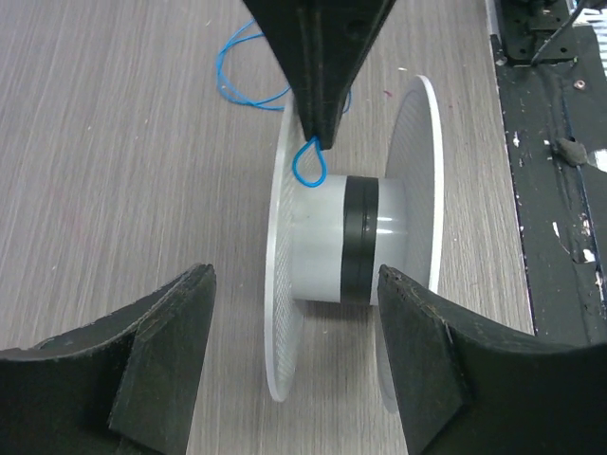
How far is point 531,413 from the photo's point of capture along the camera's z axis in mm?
57

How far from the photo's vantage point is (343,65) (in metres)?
0.13

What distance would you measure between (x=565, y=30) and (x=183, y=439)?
494 mm

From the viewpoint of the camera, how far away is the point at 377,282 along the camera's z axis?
7.92 inches

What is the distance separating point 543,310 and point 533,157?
0.478 feet

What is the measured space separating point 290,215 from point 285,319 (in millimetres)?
53

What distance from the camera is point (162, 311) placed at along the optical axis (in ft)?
0.32

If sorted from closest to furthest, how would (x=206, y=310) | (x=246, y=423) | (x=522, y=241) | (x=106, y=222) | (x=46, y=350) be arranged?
(x=46, y=350) → (x=206, y=310) → (x=246, y=423) → (x=522, y=241) → (x=106, y=222)

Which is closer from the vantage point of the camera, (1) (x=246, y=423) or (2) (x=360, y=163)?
(1) (x=246, y=423)

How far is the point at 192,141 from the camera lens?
0.39m

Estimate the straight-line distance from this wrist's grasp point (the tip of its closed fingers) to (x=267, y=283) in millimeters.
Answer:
12

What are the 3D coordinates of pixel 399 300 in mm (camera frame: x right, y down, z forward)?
(30, 23, 119)

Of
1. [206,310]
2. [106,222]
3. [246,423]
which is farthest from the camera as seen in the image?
[106,222]

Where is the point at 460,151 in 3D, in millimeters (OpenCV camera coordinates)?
(153, -77, 363)

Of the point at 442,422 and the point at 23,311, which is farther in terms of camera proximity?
the point at 23,311

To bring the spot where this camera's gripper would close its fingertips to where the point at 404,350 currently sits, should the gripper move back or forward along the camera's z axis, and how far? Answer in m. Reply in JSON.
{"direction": "back", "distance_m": 0.036}

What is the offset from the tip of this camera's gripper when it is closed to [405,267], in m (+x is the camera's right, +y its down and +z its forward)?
(0.055, 0.001, 0.040)

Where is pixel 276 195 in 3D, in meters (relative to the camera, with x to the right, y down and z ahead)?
(-0.011, -0.013, 0.148)

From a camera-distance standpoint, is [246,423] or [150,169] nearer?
[246,423]

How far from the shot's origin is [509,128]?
0.37 meters

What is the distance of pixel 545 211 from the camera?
339 millimetres

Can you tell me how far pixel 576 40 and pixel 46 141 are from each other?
57.3 cm

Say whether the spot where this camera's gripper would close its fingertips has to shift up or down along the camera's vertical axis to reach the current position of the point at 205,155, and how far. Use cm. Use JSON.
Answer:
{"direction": "up", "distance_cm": 9.4}

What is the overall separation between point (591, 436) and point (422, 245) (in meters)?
0.11

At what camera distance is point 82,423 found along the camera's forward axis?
0.06 metres

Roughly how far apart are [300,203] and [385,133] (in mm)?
211

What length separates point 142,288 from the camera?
34.2 centimetres
